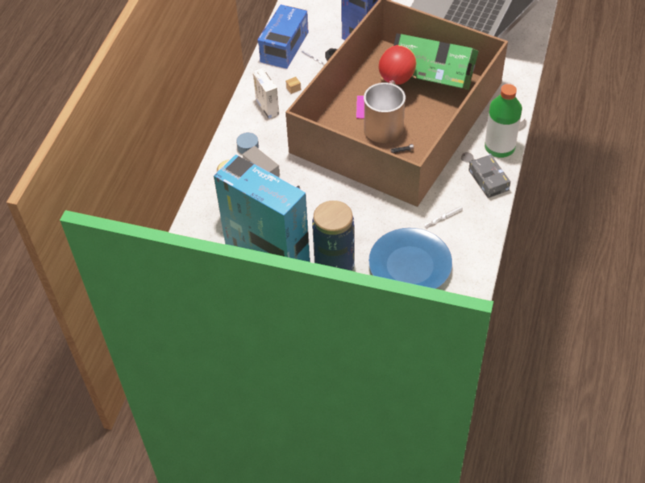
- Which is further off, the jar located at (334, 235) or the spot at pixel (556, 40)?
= spot at pixel (556, 40)
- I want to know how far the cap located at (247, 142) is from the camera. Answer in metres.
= 2.10
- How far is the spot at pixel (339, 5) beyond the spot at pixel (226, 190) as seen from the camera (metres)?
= 0.61
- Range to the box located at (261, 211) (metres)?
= 1.75
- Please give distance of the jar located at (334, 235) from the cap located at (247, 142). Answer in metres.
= 0.40
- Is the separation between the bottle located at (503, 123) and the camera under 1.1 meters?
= No
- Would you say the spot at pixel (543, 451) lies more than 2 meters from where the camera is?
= Yes
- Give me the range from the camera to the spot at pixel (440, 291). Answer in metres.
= 1.44
